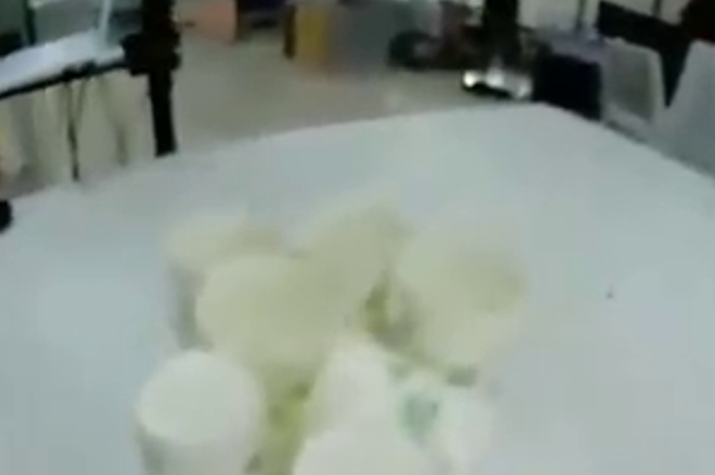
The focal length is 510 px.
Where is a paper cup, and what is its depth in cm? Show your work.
Location: (454, 293)
Edge pixels: (392, 272), (514, 333)
Apparent size = sqrt((514 - 392)^2 + (333 - 272)^2) = 136 px
Physical size: about 7.0 cm
Depth = focal length * physical size / apparent size = 510 * 7.0 / 136 = 26.2 cm
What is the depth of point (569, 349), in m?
0.344
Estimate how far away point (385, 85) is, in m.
4.481
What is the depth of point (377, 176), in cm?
58.7
